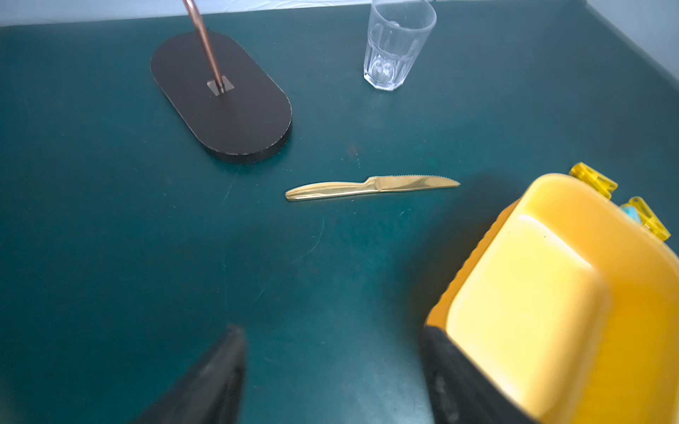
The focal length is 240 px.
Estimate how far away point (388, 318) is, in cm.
23.2
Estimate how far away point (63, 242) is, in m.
0.222
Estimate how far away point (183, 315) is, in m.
0.211
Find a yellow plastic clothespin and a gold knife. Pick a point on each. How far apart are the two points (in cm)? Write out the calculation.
Yellow plastic clothespin: pixel (581, 168), depth: about 32.8 cm
Gold knife: pixel (392, 183), depth: about 29.4 cm
Difference across the image: about 27.1 cm
Depth difference = 32.8 - 29.4 = 3.4 cm
Distance = sqrt(difference across the image^2 + depth difference^2) = sqrt(27.1^2 + 3.4^2) = 27.3 cm
